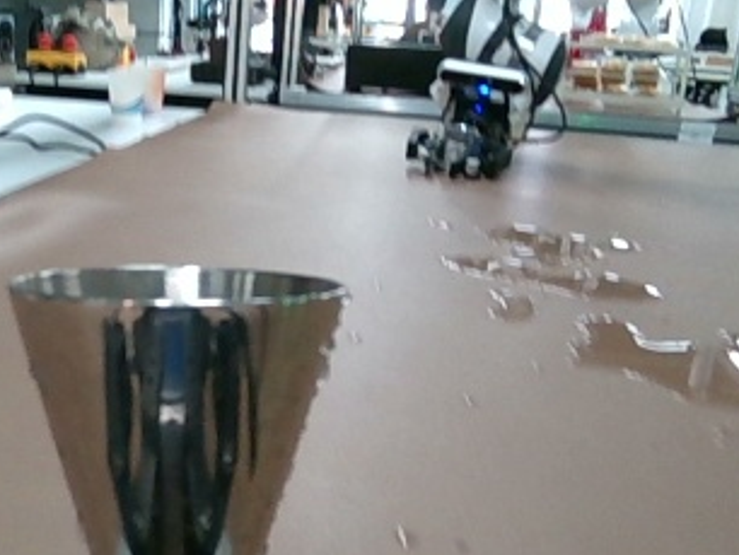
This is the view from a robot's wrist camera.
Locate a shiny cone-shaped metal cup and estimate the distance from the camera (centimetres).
(177,404), 10.6 cm
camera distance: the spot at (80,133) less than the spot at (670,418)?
no
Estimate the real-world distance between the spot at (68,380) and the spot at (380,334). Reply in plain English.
distance from the spot at (68,380) to the spot at (380,334) is roughly 46.3 cm
